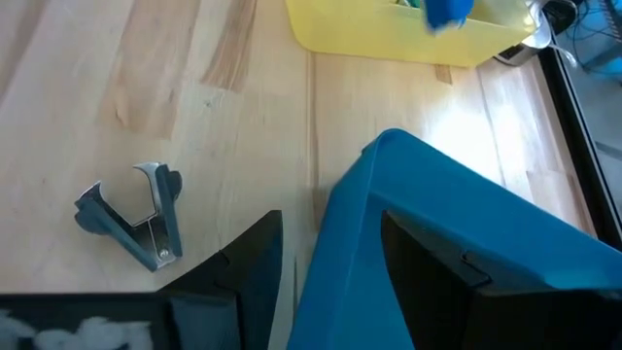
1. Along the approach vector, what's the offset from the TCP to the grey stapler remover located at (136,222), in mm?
around 60 millimetres
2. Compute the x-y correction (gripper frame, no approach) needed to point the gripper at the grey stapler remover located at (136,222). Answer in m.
0.108 metres to the left / 0.032 metres down
